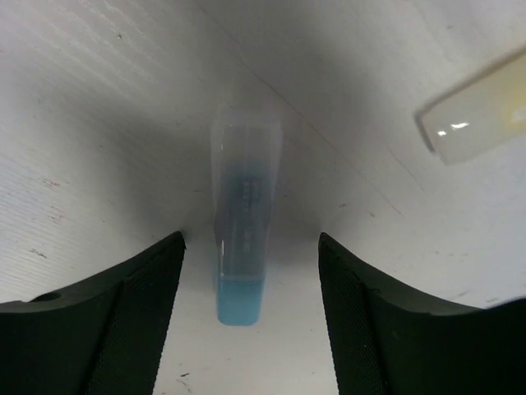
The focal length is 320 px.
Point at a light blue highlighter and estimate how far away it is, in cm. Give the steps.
Location: (244, 247)
Edge pixels: (214, 216), (270, 216)
Span in the image = 270 - 214 = 56 px
Physical span ≈ 2.3 cm
Distance from the camera = focal length · physical span / span in the image = 320 · 2.3 / 56 = 13.1 cm
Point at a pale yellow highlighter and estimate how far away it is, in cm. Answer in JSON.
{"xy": [481, 119], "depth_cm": 10.7}
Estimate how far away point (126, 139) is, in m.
0.111
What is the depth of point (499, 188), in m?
0.129
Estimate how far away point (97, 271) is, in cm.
16.4
